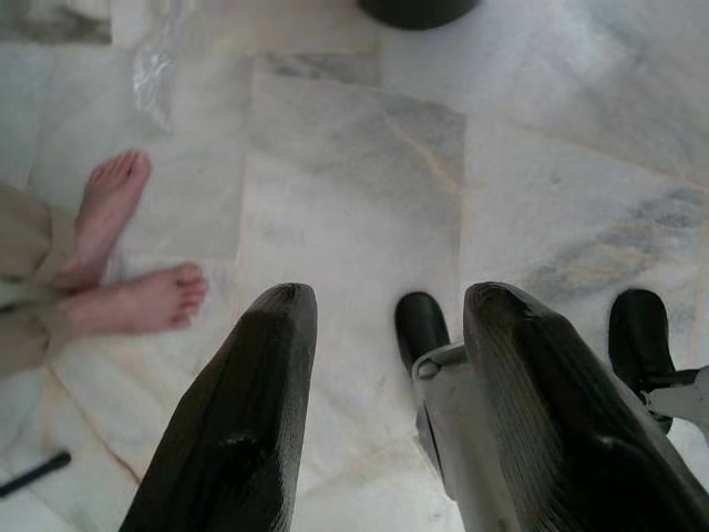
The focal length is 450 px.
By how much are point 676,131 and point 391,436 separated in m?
0.58

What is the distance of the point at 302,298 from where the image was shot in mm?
93

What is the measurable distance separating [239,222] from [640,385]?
1.935ft

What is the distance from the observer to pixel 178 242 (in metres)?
0.69

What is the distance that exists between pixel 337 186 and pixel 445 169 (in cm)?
15.7

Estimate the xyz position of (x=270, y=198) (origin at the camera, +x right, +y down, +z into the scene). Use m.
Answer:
(-0.131, -0.096, 0.666)

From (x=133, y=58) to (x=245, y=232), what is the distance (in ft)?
1.09

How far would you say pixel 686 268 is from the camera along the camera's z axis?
23.98 inches

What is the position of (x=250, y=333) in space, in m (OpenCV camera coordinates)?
(-0.017, 0.011, 0.072)

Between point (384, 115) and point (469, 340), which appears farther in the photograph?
point (384, 115)

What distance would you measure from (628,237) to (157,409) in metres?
0.73

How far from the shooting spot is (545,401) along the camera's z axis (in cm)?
6.2

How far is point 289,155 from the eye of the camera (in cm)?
66.4

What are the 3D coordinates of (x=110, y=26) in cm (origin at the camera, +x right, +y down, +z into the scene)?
(-39.5, -37.7, 70.9)

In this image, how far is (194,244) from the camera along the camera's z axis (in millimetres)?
682

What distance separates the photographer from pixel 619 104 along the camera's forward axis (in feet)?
2.04

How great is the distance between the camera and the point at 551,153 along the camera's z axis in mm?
628

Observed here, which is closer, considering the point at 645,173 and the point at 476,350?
the point at 476,350

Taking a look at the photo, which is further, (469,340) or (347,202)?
(347,202)

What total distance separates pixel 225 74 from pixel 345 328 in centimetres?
42.3

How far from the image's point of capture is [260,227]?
66.7 cm
